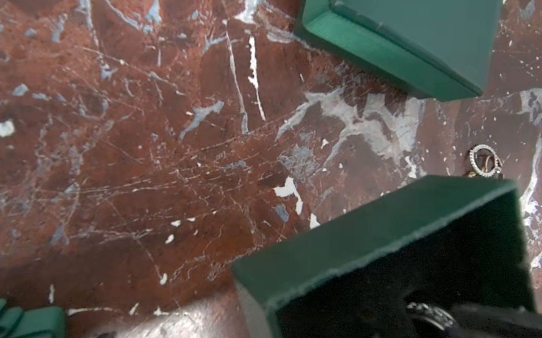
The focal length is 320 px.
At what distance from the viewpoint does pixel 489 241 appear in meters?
0.108

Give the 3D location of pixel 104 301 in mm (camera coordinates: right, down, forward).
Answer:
(-61, 45, 114)

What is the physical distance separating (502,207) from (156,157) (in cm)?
11.4

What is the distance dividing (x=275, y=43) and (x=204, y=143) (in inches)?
2.05

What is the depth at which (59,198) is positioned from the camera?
10.6 centimetres

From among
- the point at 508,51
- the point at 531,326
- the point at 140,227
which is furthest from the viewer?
the point at 508,51

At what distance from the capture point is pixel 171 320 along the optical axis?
0.411ft

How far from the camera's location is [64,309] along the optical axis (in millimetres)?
108

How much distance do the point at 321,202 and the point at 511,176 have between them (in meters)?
0.148

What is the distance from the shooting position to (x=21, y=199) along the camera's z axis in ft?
0.333

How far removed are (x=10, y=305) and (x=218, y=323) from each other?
7.4 centimetres

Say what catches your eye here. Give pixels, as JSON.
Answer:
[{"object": "box", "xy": [377, 231]}]

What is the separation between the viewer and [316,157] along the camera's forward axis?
6.05 inches

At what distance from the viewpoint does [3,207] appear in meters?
0.099

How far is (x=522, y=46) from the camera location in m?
0.223

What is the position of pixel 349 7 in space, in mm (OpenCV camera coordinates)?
(27, -52, 114)

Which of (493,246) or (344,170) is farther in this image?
(344,170)

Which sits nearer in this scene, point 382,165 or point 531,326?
point 531,326
